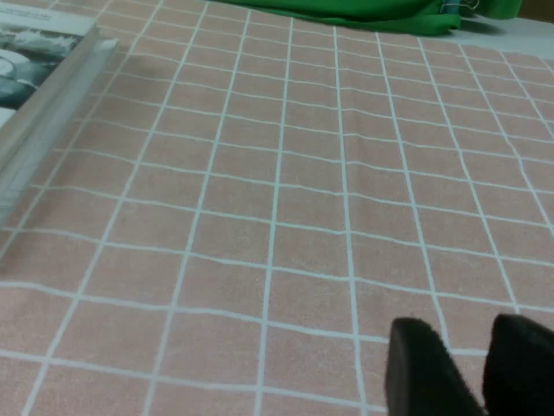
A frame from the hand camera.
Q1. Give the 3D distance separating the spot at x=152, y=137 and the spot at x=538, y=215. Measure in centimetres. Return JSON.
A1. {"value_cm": 30.6}

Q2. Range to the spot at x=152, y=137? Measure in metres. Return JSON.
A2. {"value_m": 0.409}

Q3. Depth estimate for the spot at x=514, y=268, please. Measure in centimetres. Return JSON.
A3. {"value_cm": 35.8}

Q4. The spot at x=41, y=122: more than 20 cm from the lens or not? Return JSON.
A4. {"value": true}

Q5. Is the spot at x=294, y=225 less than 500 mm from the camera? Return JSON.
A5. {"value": true}

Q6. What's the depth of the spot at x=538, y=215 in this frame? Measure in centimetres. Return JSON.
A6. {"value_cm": 41.3}

